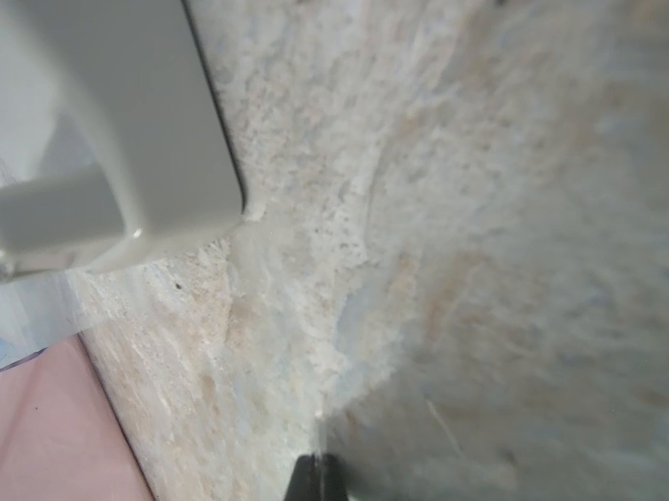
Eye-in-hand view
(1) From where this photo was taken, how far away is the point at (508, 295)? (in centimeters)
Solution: 5.4 cm
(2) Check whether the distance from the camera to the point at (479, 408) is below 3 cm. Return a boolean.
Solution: false
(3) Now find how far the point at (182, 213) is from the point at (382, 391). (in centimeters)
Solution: 5.3 cm
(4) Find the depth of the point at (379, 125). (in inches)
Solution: 2.3 in
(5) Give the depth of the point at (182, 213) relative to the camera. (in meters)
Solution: 0.071 m
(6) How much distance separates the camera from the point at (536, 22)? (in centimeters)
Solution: 4.4 cm
